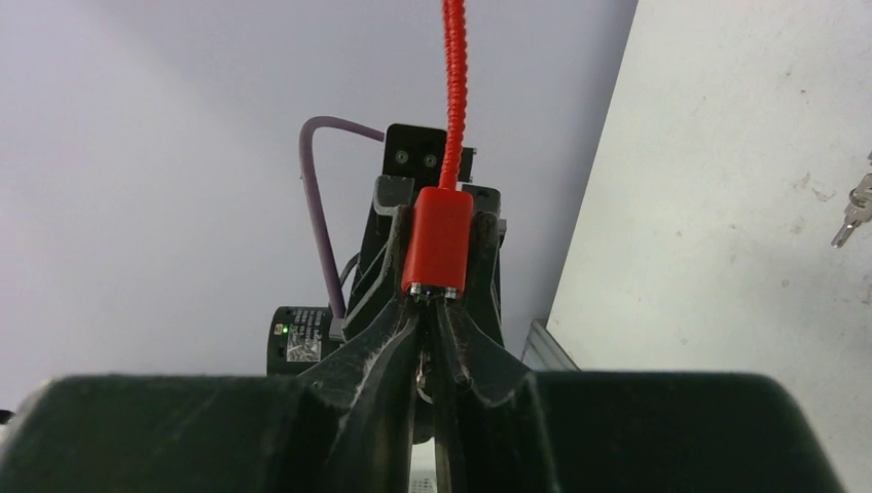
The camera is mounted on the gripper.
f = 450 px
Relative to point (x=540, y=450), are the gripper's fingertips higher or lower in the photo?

higher

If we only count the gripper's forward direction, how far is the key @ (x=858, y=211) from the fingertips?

14.9 centimeters

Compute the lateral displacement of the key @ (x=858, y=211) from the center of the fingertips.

32.2 centimeters right

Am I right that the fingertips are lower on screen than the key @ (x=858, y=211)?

yes

